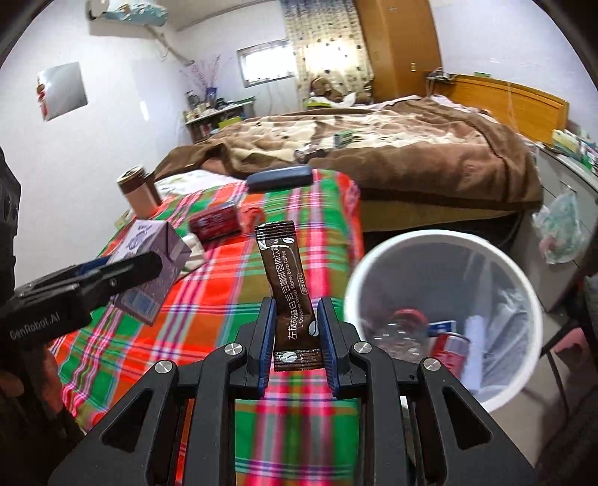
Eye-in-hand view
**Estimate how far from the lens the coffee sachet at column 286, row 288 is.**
12.1 cm

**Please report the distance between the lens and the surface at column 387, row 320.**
26.5 cm

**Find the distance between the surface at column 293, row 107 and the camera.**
236.0 cm

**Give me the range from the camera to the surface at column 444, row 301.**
28.0 cm

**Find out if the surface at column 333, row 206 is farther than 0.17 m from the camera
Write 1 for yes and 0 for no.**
1

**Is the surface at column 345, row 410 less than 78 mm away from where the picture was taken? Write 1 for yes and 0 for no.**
0

